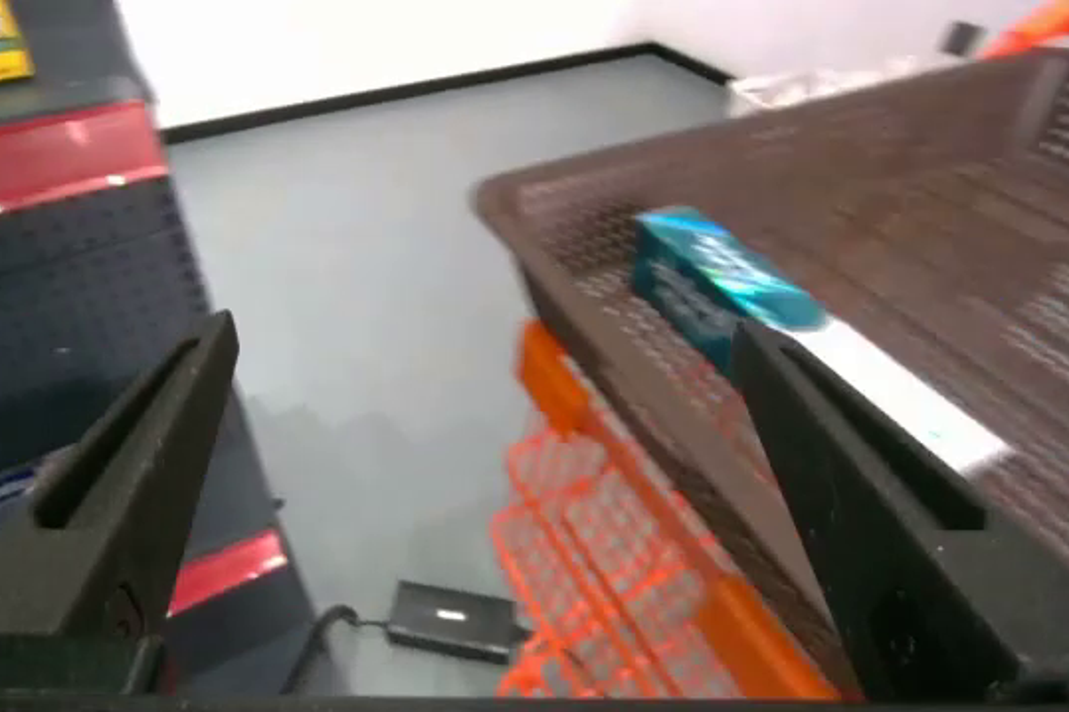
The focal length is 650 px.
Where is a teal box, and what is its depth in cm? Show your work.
Pixel: (703, 277)
Edges: (675, 330), (749, 250)
Span in pixels = √((749 − 675)² + (330 − 250)²) = 109 px
True span ≈ 6.8 cm
Depth = focal length × true span ÷ span in pixels = 650 × 6.8 ÷ 109 = 40.6 cm
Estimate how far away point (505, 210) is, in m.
0.423
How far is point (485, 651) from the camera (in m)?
0.961
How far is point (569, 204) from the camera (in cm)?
44.4
